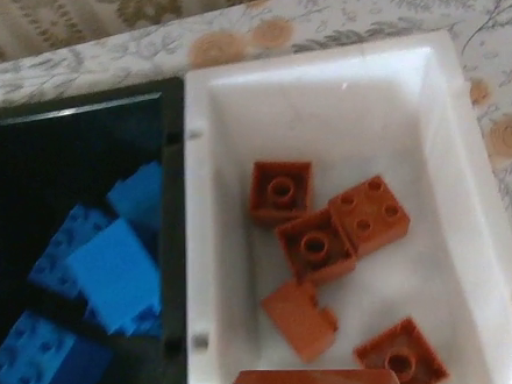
**Question:** If I put my fingers on the right side of the orange-brown lego brick at (369, 213), from the camera's view, are they between the orange-brown lego brick at (369, 213) and the blue brick at (113, 267)? Return JSON.
**Answer:** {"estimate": "no"}

**Question:** If the arm adds an item to the right end of the row formed by the blue brick at (113, 267) and the orange-brown lego brick at (369, 213), which one does it go next to, the blue brick at (113, 267) or the orange-brown lego brick at (369, 213)? Return JSON.
**Answer:** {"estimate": "the orange-brown lego brick"}

